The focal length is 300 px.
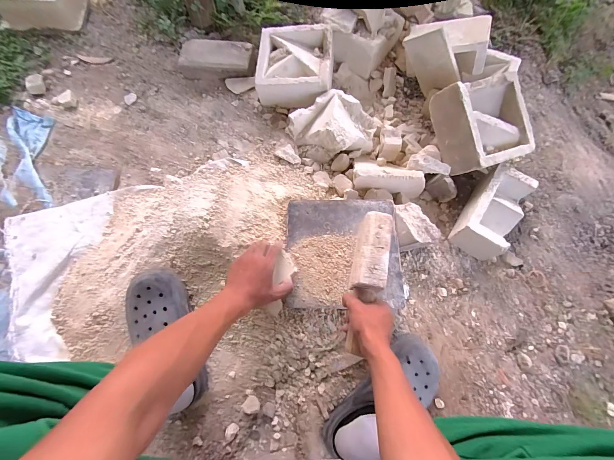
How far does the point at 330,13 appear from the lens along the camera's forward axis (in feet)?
2.718

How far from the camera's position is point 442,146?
0.730 m

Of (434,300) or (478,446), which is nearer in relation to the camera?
(478,446)

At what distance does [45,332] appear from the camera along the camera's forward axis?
25.16 inches

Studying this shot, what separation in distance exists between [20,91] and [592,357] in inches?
63.42

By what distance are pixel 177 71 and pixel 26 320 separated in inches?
30.16

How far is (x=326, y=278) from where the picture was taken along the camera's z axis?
63.0 cm

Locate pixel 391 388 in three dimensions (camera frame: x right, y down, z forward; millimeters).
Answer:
(108, 205, 387)

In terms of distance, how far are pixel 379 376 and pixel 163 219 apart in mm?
531

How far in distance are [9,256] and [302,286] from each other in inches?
26.24

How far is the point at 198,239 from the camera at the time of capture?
2.011 ft

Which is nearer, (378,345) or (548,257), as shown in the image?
(378,345)

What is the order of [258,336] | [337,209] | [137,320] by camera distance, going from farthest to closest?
[337,209] → [258,336] → [137,320]

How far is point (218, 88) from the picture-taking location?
2.942 ft

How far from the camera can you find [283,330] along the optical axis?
0.620 meters

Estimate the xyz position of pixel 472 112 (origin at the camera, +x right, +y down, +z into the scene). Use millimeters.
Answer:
(361, -256, 655)

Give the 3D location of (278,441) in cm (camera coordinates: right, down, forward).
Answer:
(-5.6, 41.6, 59.0)

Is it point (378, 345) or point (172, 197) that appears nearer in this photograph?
point (378, 345)

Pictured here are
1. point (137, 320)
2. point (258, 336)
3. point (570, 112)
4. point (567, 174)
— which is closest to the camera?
point (137, 320)

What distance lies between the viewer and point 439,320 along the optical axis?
0.671m

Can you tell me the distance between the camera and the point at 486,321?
0.670 meters

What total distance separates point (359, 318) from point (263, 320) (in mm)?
221

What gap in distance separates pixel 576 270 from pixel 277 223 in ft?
2.304
